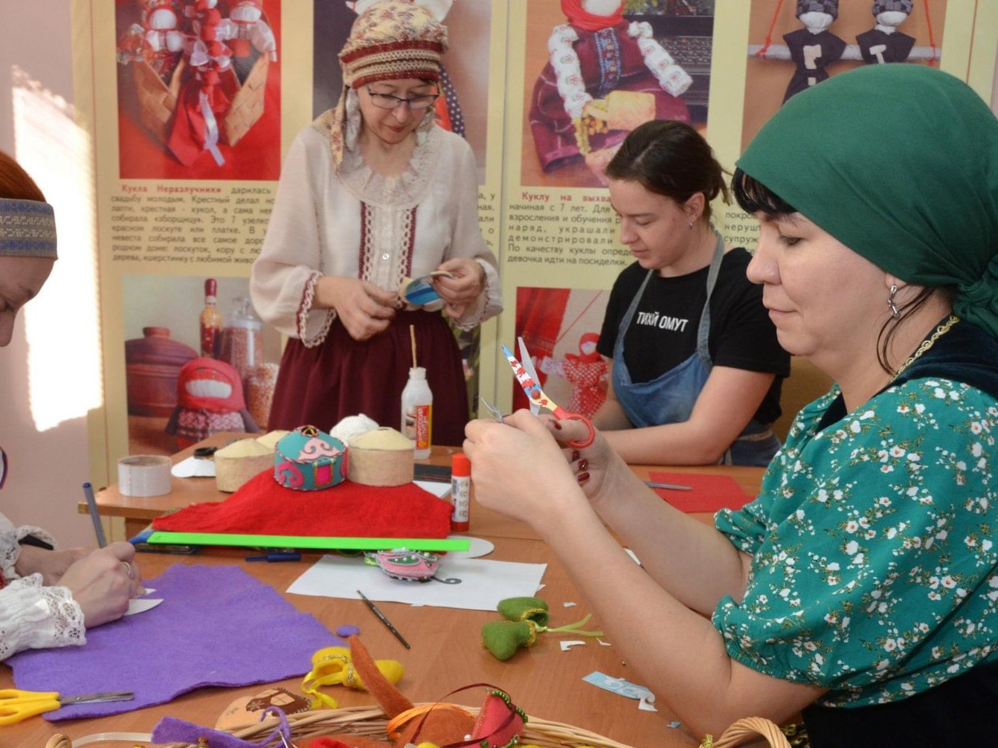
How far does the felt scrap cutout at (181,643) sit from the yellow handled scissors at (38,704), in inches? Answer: 7 in.
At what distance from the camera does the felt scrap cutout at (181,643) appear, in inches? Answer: 56 in.
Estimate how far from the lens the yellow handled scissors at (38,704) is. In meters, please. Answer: 1.29 m.
